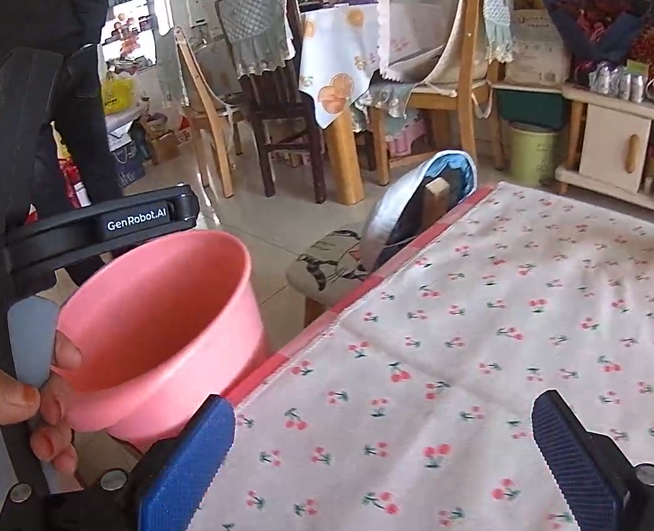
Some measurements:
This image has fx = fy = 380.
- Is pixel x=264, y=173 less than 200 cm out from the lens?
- yes
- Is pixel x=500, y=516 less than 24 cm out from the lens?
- yes
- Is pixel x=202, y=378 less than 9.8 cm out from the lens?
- no
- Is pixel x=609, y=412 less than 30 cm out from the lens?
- yes
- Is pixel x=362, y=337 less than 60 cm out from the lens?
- yes
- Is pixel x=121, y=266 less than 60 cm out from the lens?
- yes
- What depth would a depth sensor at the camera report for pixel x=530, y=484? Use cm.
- approx. 15.8 cm
